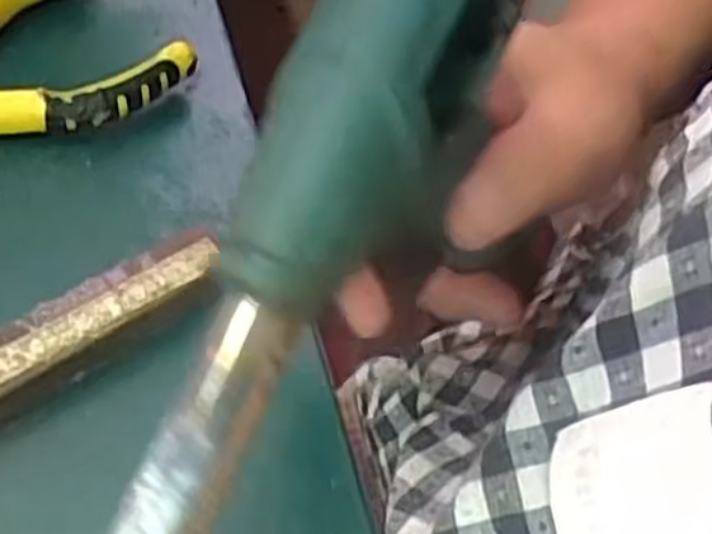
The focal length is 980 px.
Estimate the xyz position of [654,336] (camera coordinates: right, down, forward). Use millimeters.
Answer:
(63, 15, 212)

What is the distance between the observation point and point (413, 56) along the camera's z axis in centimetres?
20.7

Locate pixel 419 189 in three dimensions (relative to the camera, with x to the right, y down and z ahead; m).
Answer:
(0.014, -0.017, 0.222)

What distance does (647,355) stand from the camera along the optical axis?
212 millimetres

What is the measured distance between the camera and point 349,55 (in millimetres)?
207

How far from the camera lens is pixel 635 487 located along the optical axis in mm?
197

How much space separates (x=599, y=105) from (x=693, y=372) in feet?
0.286

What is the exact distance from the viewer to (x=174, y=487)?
19.6 cm

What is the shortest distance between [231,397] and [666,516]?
0.292ft

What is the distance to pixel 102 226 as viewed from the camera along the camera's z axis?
327 mm

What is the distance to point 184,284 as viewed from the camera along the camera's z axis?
30.1cm

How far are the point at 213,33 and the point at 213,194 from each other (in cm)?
8.3

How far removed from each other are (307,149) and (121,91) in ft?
0.531

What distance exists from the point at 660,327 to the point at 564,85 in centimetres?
8.1

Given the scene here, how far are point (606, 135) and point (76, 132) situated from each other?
0.185 metres

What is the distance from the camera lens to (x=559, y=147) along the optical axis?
0.254 meters

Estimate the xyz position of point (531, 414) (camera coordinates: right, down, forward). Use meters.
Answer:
(0.040, 0.034, 0.225)

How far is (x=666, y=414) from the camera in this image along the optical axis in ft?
0.654
